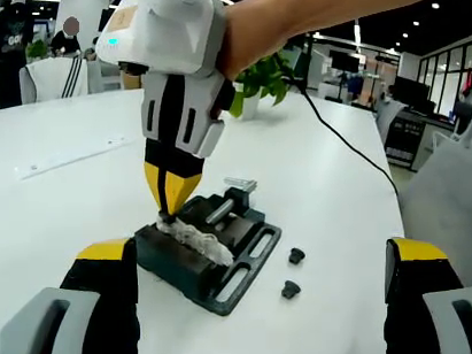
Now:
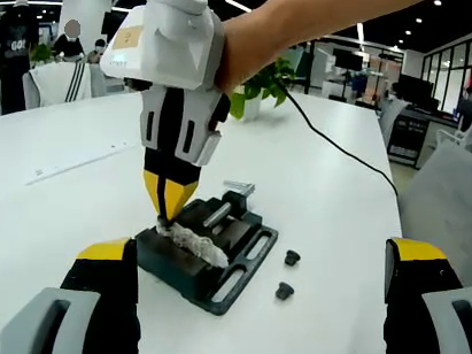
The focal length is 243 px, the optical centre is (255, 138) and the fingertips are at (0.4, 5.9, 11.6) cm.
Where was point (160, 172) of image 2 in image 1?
[160, 165]
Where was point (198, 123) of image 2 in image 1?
[199, 111]
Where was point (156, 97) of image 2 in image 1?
[157, 85]
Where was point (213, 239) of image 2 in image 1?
[217, 236]
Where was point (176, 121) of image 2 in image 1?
[177, 110]
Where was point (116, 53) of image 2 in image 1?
[110, 36]
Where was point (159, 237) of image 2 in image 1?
[159, 234]
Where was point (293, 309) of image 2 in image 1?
[297, 308]
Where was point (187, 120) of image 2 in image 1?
[188, 108]
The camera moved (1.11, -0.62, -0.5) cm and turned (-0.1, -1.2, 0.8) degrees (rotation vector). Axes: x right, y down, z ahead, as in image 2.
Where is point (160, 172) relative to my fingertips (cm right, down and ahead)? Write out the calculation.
In image 1: (160, 165)
Lens distortion: small
Without the rotation = (160, 165) rotated by (0.1, 1.2, -0.8) degrees = (166, 166)
Shift in x = 166 - 160 = 6 px, too small to triangulate
Depth ≈ 21.3 cm
Right of the camera ≈ -8.9 cm
Down from the camera ≈ 3.2 cm
Offset = (right, down, depth) - fingertips = (-8.9, 3.2, 21.3) - (0.4, 5.9, 11.6) = (-9.3, -2.7, 9.7) cm
Would closing now pinch that exact spot? no
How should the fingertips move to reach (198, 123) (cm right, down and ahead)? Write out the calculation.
In image 1: (199, 111)
Lens distortion: too large to triangulate
Depth ≈ 18.8 cm
Right of the camera ≈ -4.6 cm
Down from the camera ≈ -1.2 cm
Offset = (right, down, depth) - fingertips = (-4.6, -1.2, 18.8) - (0.4, 5.9, 11.6) = (-5.0, -7.1, 7.2) cm
Would closing now pinch that exact spot? no
